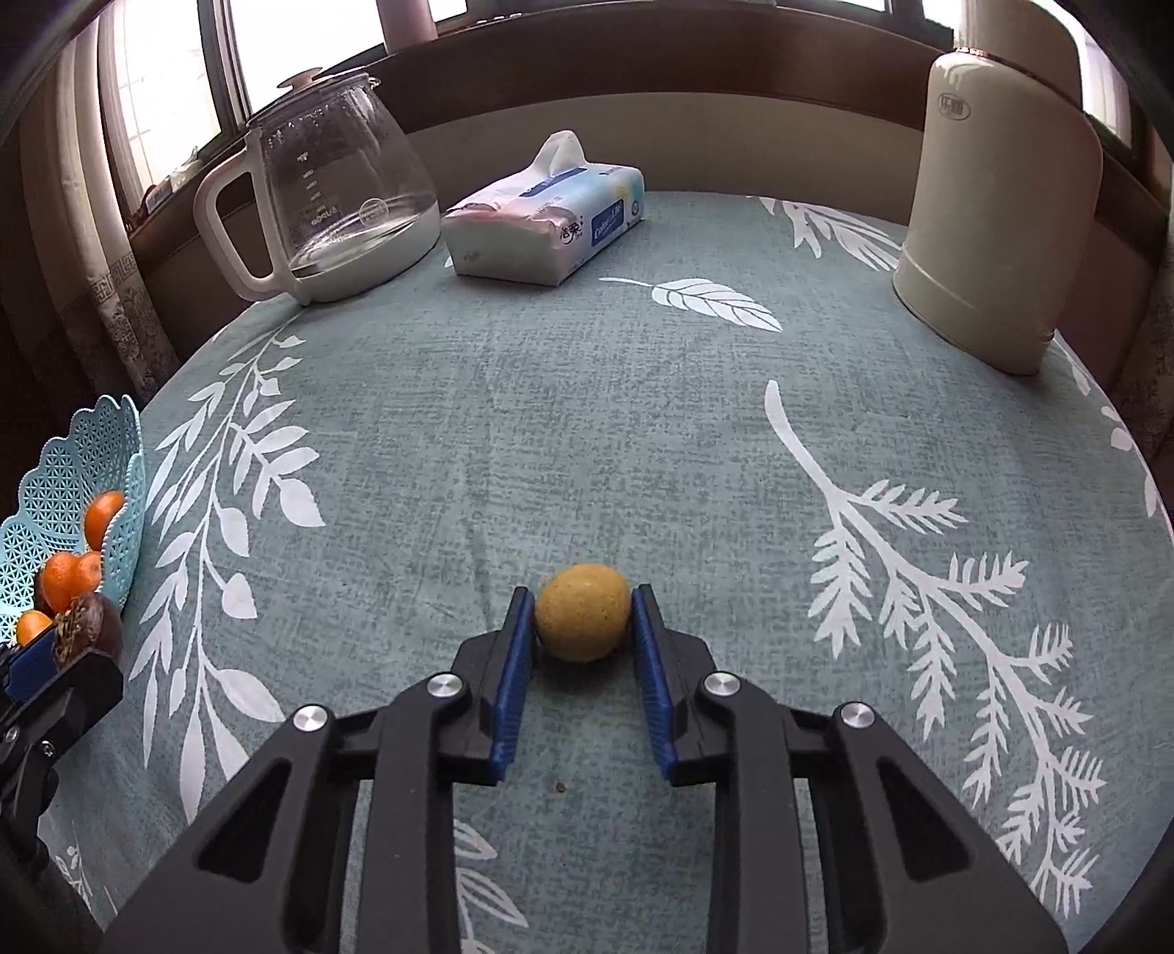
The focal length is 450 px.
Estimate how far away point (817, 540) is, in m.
0.129
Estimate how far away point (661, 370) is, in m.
0.185
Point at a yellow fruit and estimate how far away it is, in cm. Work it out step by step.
Location: (580, 610)
Edges: (582, 564), (582, 661)
Size in the image = 661 - 564 = 97 px
True size ≈ 2.5 cm
Depth = focal length * true size / size in the image = 450 * 2.5 / 97 = 11.6 cm
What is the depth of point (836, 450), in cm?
14.8
